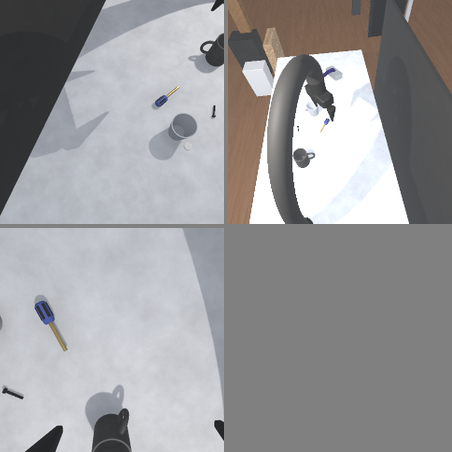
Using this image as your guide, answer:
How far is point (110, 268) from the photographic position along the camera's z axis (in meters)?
0.448

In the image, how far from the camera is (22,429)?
1.598 feet

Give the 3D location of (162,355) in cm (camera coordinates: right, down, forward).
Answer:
(10.4, 3.3, 47.3)

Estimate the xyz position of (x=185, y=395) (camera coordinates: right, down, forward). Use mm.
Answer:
(157, 117, 485)

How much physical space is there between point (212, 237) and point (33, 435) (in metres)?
0.541

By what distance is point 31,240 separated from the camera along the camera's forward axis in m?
0.439

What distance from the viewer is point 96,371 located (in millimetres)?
474

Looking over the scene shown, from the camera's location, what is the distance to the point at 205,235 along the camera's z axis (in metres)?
0.443

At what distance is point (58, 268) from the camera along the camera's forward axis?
446 mm

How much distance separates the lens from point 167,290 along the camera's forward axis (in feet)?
1.494

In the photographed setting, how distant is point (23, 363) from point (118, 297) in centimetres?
23.0

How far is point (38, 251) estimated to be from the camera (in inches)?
17.38

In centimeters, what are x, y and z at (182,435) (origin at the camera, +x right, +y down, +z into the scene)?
(15.5, 20.8, 49.7)

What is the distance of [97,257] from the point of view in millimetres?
445
